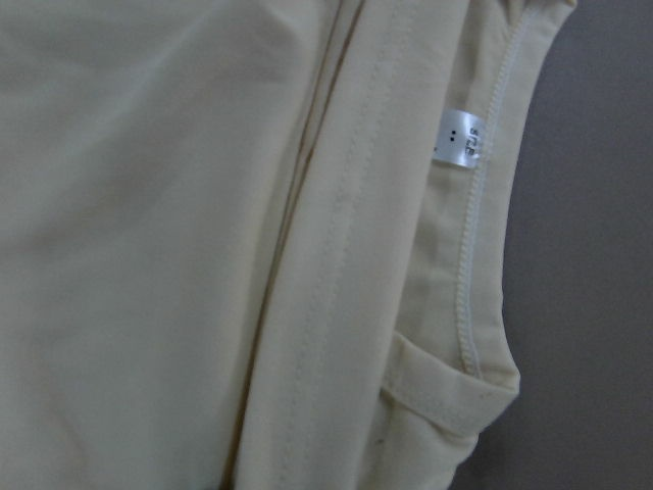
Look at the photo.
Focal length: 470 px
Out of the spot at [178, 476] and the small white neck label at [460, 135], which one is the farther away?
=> The small white neck label at [460, 135].
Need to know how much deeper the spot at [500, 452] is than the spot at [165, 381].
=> 2.2 centimeters.
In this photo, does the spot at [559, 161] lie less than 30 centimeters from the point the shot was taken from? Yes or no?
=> Yes.
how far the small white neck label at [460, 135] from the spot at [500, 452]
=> 11.1 centimeters.
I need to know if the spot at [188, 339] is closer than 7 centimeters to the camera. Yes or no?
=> No.
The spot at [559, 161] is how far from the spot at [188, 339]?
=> 15.0 centimeters.
